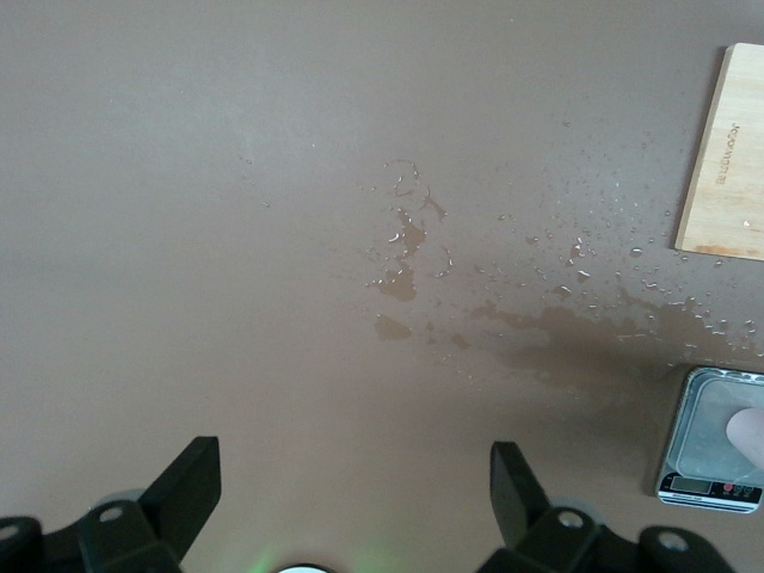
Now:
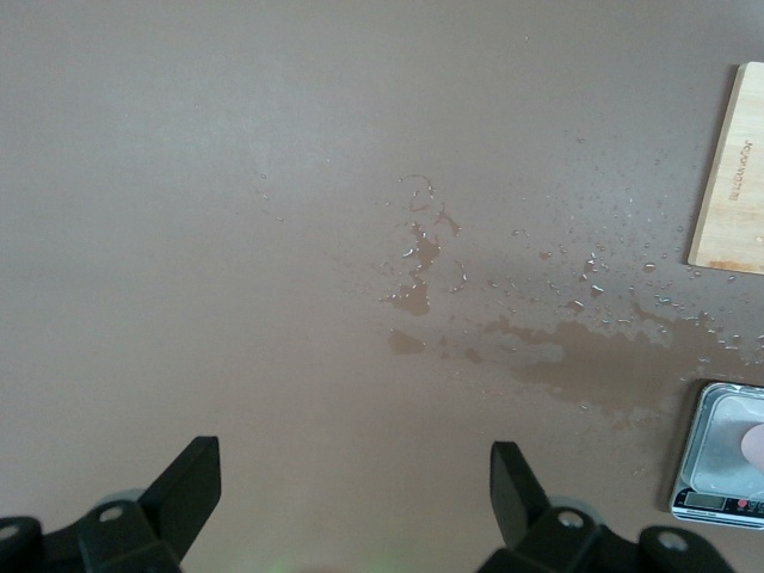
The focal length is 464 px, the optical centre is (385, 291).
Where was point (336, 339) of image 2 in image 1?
[323, 325]
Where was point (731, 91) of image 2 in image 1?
[718, 73]
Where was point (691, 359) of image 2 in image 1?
[678, 345]
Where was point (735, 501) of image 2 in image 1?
[721, 486]
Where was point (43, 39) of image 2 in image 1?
[25, 23]
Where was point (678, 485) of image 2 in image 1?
[664, 469]
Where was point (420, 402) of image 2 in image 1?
[408, 388]
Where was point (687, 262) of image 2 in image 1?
[673, 246]
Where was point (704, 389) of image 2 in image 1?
[691, 374]
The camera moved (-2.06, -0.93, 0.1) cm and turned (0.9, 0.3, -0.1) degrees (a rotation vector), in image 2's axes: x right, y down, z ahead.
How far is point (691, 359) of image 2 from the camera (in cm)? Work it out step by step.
Match in image 1: (678, 345)
Lens distortion: small
Corrected for the turn = (678, 345) rotated by (-0.9, -0.3, 0.1) degrees = (675, 353)
Parallax in x = 675 - 691 = -16 px
Pixels from centre = 675 - 385 = 290 px
Depth = (focal length * move right - pixels from centre * move ahead) / parallax = (464 * (-2.06) - 290 * 0.1) / (-16) = (-955.84 - 29) / (-16) = -984.84 / (-16) = 61.6 cm
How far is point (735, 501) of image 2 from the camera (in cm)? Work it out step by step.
Match in image 1: (721, 486)
Lens distortion: small
Corrected for the turn = (721, 486) rotated by (-0.9, -0.3, 0.1) degrees = (719, 494)
Parallax in x = 719 - 735 = -16 px
Pixels from centre = 719 - 385 = 334 px
Depth = (focal length * move right - pixels from centre * move ahead) / parallax = (464 * (-2.06) - 334 * 0.1) / (-16) = (-955.84 - 33.4) / (-16) = -989.24 / (-16) = 61.8 cm
